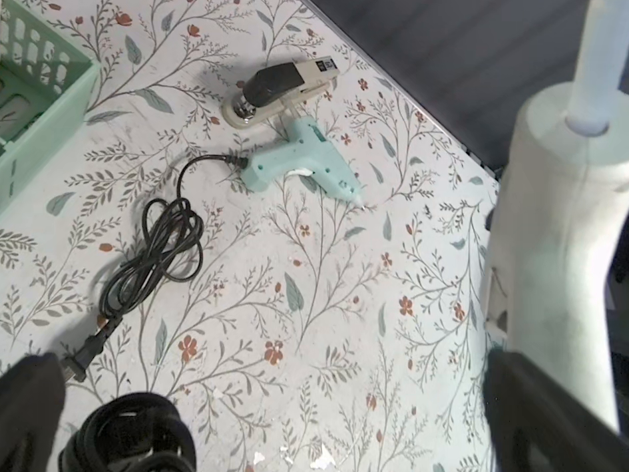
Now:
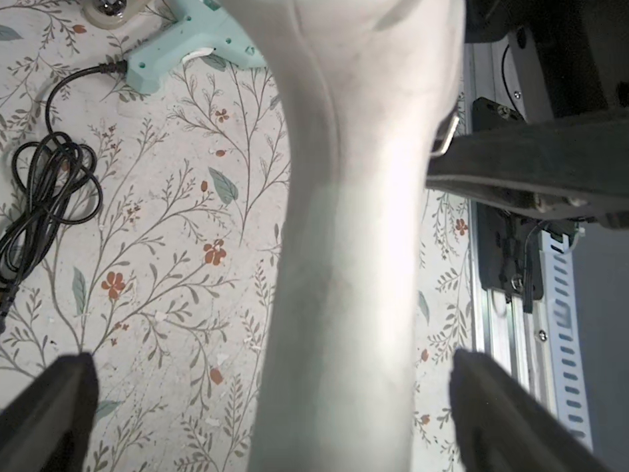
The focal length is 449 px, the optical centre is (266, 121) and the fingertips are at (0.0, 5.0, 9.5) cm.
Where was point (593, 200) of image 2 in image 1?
out of view
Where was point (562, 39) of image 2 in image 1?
out of view
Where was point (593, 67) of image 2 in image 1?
out of view
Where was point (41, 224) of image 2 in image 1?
[152, 271]
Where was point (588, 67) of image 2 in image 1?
out of view
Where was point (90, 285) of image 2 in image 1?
[170, 341]
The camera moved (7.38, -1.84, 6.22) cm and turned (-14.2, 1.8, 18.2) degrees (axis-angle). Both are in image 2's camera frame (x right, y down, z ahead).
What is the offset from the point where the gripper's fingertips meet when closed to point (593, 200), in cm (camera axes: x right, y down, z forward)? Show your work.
Match in image 1: out of view, so can't triangulate
Depth by eye ≈ 12.1 cm
Right of the camera = (x - centre x) * depth / focal length = (593 - 266) * 12.1 / 449 = 8.8 cm
Down from the camera = (y - centre y) * depth / focal length = (200 - 121) * 12.1 / 449 = 2.1 cm
Offset = (right, down, depth) - fingertips = (8.8, 2.1, 12.1) - (0.0, 5.0, 9.5) = (8.8, -2.9, 2.6) cm
Between the fingers? no
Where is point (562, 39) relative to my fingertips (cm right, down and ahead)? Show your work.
Match in image 1: out of view, so can't triangulate
Depth by eye ≈ 15.3 cm
Right of the camera ≈ 10.1 cm
Down from the camera ≈ -2.6 cm
Offset = (right, down, depth) - fingertips = (10.1, -2.6, 15.3) - (0.0, 5.0, 9.5) = (10.1, -7.6, 5.8) cm
Between the fingers? no
